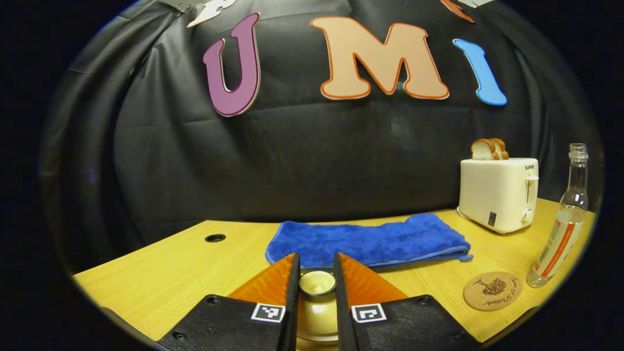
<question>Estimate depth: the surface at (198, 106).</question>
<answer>Around 48.1 cm.</answer>
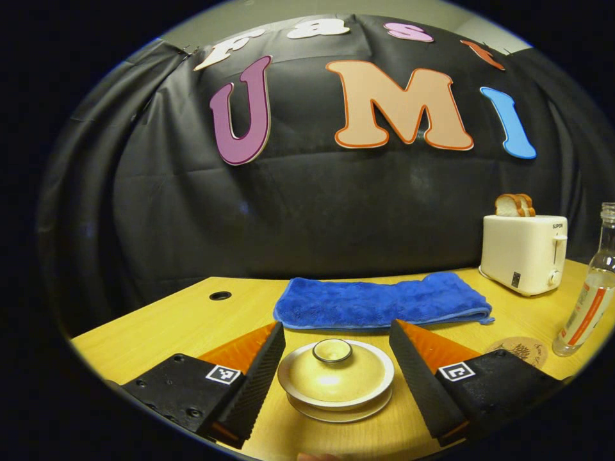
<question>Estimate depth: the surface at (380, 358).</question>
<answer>Around 11.7 cm.</answer>
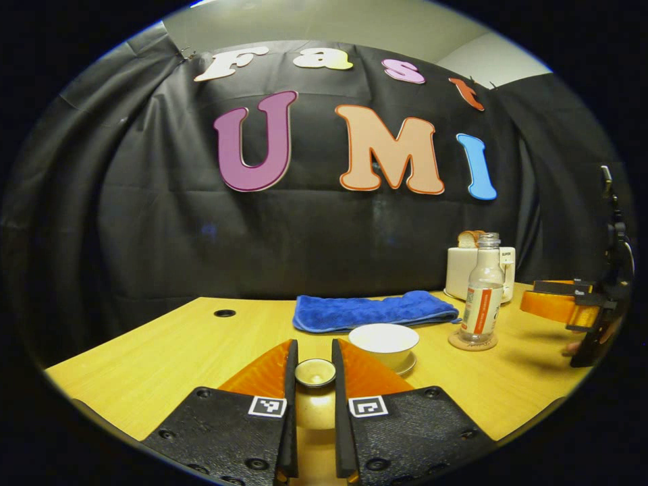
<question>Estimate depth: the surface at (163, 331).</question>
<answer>Around 28.9 cm.</answer>
